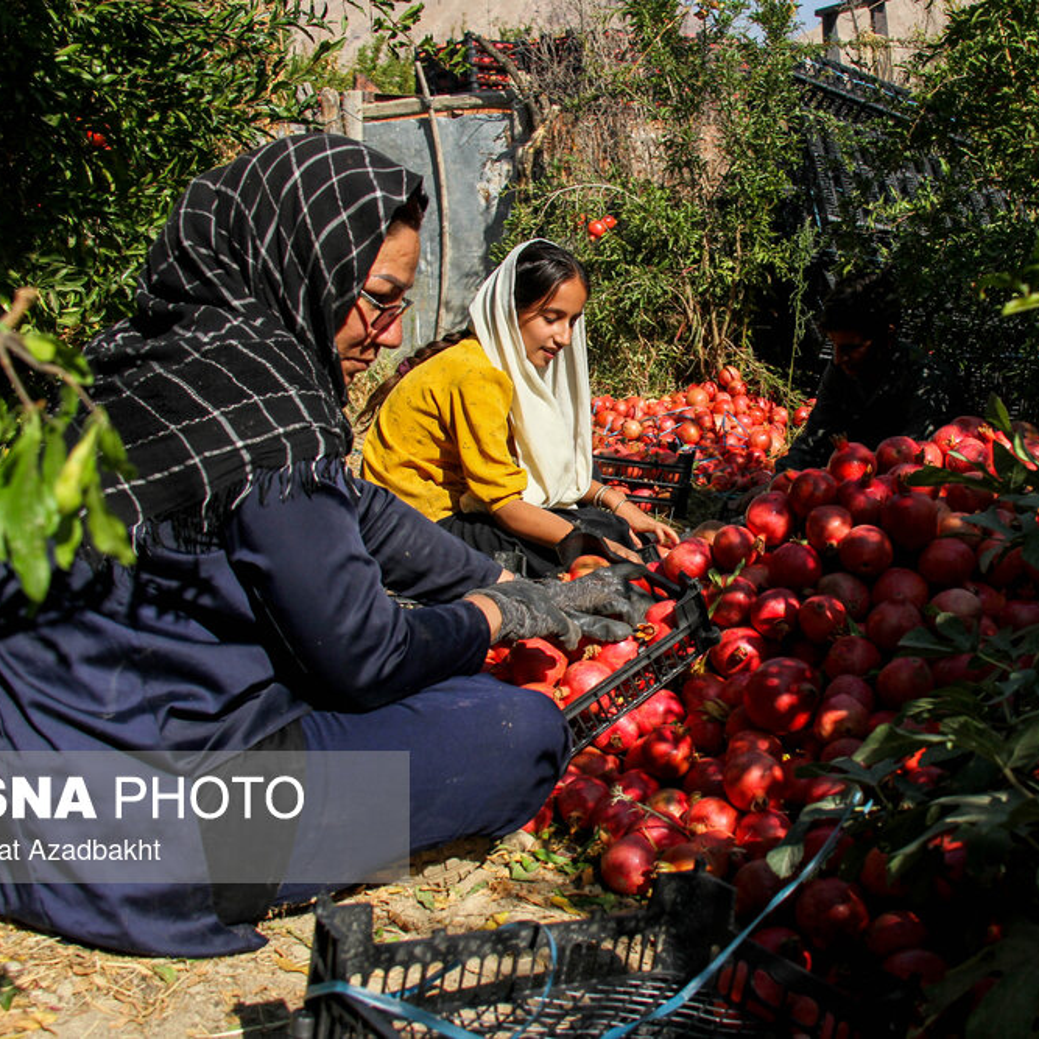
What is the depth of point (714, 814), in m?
2.32
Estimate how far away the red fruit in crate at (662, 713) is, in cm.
275.8
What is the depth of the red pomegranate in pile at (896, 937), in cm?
177.8
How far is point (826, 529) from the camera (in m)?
2.86
